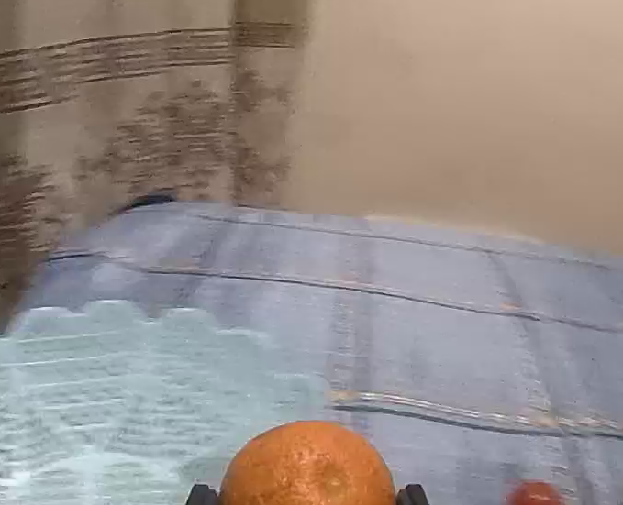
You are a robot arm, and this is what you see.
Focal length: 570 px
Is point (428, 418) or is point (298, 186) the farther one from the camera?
point (298, 186)
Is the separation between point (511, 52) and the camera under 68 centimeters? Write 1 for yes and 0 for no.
0
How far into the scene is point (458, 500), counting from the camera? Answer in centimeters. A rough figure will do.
25
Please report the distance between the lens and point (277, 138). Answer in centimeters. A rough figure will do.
116
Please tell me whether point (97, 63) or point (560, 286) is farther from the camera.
point (97, 63)
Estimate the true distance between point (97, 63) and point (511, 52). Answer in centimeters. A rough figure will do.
81
